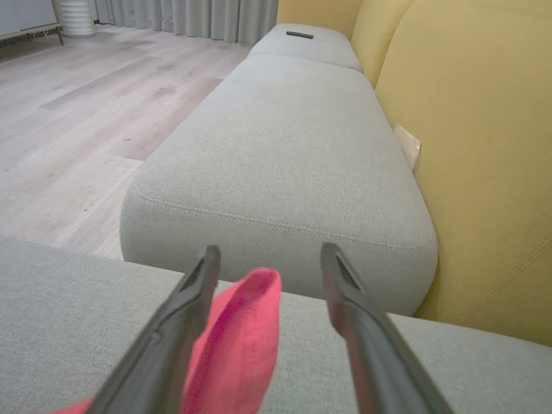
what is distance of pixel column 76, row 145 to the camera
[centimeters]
Around 116.2cm

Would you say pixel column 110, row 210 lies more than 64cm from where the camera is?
Yes

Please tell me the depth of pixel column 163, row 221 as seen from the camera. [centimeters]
Around 45.5cm

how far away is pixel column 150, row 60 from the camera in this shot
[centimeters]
Around 225.3cm

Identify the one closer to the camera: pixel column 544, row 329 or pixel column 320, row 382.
Pixel column 320, row 382

